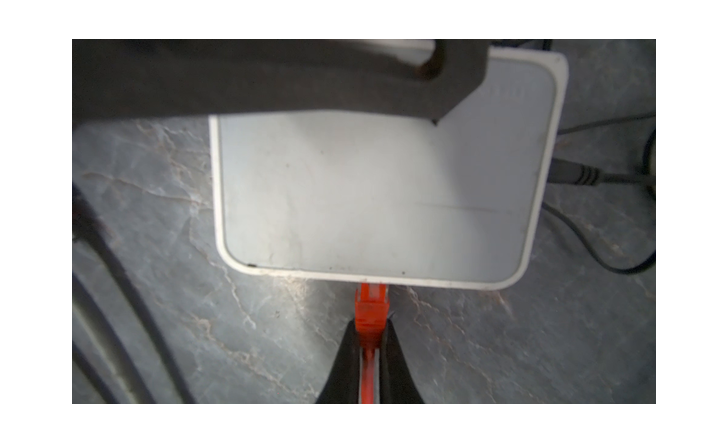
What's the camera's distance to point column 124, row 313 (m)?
Approx. 0.093 m.

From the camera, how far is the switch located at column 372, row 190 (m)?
Approx. 0.066 m.

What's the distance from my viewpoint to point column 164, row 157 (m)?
Approx. 0.082 m.

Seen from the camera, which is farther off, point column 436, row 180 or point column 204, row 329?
Point column 204, row 329.

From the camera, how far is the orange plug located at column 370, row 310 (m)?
Approx. 0.079 m.

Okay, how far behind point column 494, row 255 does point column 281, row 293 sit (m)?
Approx. 0.024 m.

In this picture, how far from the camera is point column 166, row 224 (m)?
Approx. 0.087 m.

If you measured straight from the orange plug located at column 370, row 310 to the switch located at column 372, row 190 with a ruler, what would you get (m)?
Approx. 0.044 m.

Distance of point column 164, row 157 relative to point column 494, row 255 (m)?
Approx. 0.129 m.

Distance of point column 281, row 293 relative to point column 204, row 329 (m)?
Approx. 0.040 m.

